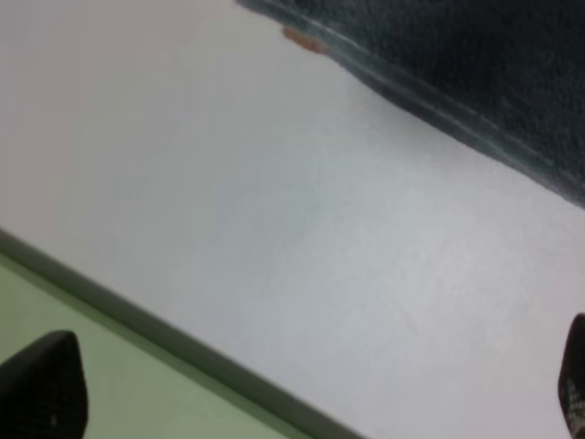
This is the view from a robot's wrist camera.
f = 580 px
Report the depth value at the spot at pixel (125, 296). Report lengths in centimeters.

25.6 centimeters

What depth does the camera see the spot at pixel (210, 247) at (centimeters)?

23.0 centimeters

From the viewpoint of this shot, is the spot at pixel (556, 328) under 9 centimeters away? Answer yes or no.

no

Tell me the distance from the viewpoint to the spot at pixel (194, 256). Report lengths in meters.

0.235 meters

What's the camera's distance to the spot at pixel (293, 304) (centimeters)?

21.8 centimeters

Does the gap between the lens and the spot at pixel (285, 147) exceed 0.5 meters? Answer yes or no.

no

